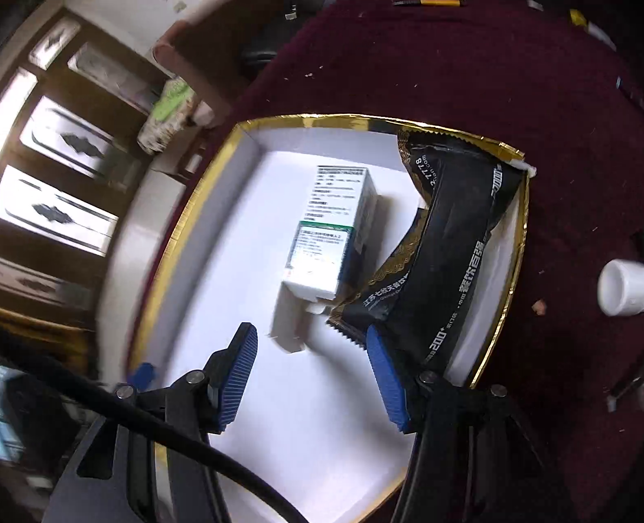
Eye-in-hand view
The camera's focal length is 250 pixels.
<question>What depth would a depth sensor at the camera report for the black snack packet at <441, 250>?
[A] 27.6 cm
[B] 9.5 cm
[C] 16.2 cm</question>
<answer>[B] 9.5 cm</answer>
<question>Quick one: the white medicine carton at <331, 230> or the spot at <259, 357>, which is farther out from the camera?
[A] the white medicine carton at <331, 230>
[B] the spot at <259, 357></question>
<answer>[B] the spot at <259, 357></answer>
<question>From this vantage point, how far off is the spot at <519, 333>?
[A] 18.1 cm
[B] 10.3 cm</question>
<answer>[B] 10.3 cm</answer>
